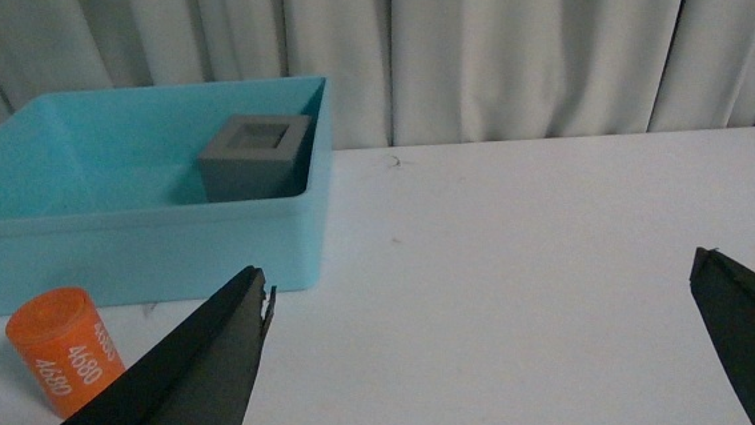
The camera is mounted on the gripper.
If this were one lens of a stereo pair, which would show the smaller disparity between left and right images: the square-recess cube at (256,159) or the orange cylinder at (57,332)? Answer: the square-recess cube
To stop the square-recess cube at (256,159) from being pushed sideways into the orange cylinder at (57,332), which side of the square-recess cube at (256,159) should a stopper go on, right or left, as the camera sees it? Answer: left
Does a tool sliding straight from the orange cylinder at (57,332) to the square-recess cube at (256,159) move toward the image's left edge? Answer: no
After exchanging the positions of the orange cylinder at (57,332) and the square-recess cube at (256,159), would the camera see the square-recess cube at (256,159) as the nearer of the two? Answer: yes
